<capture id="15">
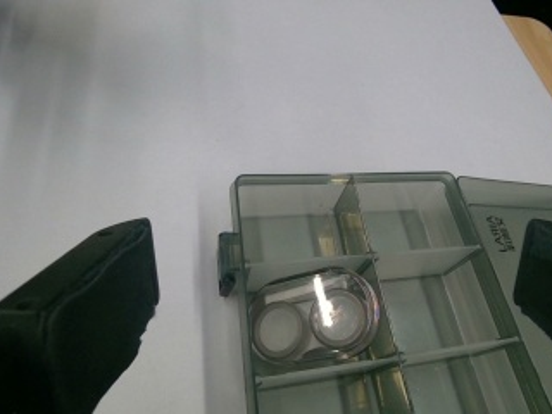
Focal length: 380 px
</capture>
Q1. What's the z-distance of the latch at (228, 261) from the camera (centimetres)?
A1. 18.0

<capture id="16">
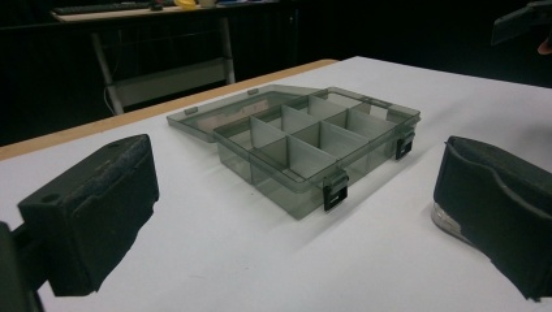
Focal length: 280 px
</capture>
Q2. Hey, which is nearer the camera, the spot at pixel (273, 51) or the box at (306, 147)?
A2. box at (306, 147)

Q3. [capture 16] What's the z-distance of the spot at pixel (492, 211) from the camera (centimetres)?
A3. 6.9

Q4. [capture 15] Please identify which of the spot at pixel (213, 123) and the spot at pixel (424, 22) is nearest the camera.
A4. spot at pixel (213, 123)

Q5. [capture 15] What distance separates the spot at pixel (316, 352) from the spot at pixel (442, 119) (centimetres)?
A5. 22.6

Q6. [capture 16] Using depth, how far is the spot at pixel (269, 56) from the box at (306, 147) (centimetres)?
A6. 244.8

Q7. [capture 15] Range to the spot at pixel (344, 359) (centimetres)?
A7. 16.5

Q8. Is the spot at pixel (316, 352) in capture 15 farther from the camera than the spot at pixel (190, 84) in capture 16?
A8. no

